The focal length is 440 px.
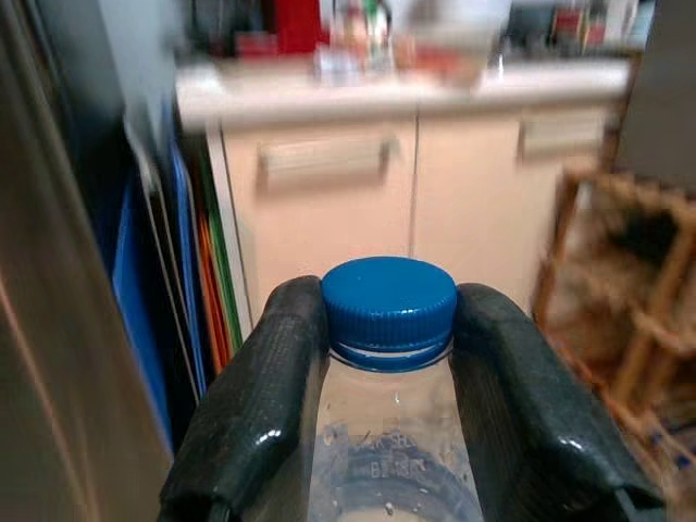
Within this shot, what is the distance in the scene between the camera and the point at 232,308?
695mm

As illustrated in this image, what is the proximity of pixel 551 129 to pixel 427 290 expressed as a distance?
770 millimetres

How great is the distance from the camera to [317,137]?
0.615m

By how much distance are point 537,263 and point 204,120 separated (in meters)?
0.679

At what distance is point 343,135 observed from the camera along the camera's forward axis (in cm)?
62.7

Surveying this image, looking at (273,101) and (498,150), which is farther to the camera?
(498,150)

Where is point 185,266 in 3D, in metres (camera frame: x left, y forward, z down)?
(0.199, 0.531, 0.005)

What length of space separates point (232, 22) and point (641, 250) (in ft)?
3.081

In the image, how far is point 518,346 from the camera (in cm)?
6.9

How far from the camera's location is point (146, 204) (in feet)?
1.620

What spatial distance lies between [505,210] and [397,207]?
220mm

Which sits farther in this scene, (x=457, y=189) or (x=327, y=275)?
(x=457, y=189)

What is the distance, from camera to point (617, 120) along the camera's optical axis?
78.3 centimetres

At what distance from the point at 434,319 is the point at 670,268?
738 mm

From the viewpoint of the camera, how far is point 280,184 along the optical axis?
0.630 meters

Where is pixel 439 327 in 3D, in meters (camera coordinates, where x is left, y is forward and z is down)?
(-0.017, 0.084, 0.012)

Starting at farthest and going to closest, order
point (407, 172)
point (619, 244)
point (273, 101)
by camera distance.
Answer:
point (619, 244), point (407, 172), point (273, 101)

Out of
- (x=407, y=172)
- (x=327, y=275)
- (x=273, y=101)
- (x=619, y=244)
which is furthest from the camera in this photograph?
(x=619, y=244)

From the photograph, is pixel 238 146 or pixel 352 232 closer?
pixel 238 146

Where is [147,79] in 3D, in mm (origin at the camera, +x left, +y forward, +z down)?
(456, 981, -411)

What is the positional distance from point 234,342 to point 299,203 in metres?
0.256

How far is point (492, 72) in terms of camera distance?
66.7 centimetres

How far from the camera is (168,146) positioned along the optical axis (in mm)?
556
